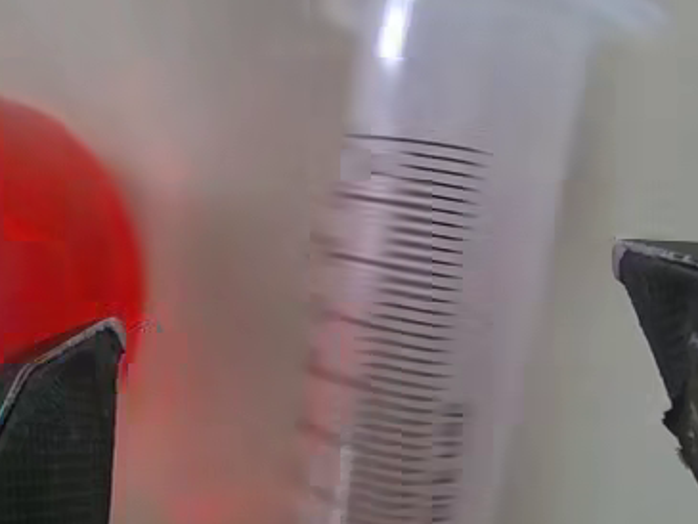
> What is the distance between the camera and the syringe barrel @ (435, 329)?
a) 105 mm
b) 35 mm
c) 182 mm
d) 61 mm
a) 105 mm
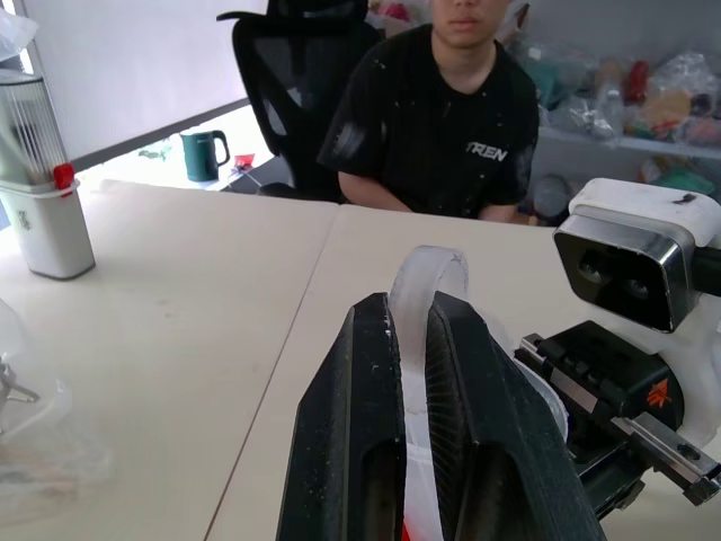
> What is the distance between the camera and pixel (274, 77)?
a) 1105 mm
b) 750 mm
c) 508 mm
a) 1105 mm
